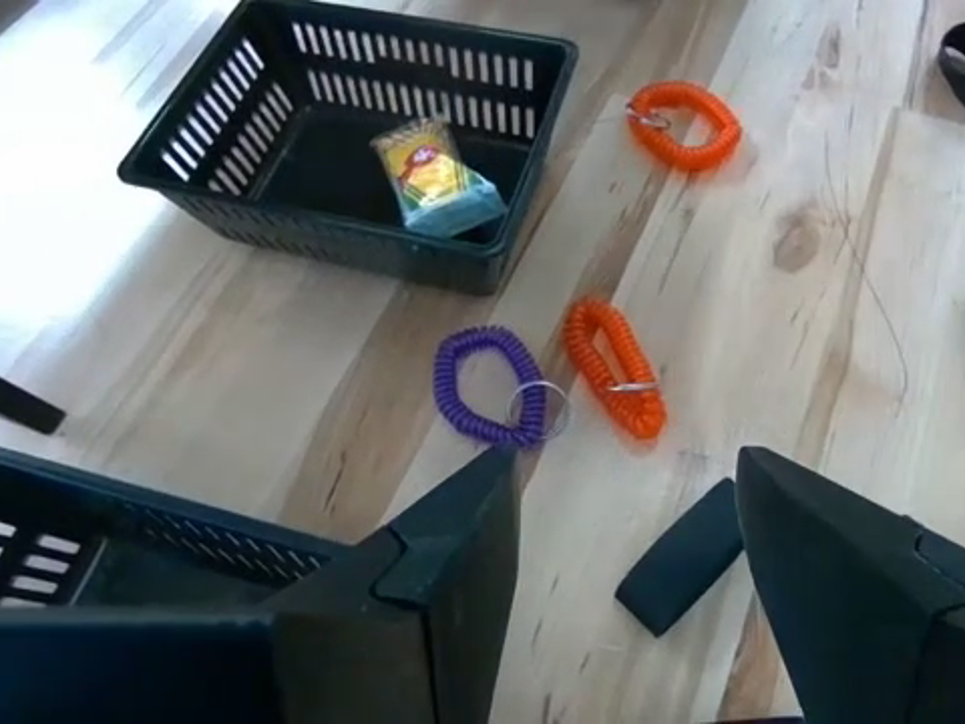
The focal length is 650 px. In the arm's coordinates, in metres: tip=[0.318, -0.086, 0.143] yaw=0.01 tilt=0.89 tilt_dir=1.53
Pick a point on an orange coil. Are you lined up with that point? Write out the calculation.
Orange coil: pixel (610, 373)
Where the gripper would land if it went straight down: (570, 621)
Offset right in the image ~ 0.014 m
Offset up in the image ~ 0.088 m
Image right, in the arm's axes = (cos(yaw), sin(yaw)) = (cos(0.01), sin(0.01)) = (1.000, 0.010)
Image up, in the arm's axes = (-sin(yaw), cos(yaw)) = (-0.010, 1.000)
Move = offset right * image right + offset up * image up = 0.014 * (1.000, 0.010) + 0.088 * (-0.010, 1.000) = (0.013, 0.088) m
New position = tip + move = (0.318, -0.086) + (0.013, 0.088) = (0.331, 0.002) m
Distance to move = sqrt(0.013**2 + 0.088**2) = 0.089 m
Lined up (within 0.02 m)? 0.089 >= 0.02, so no
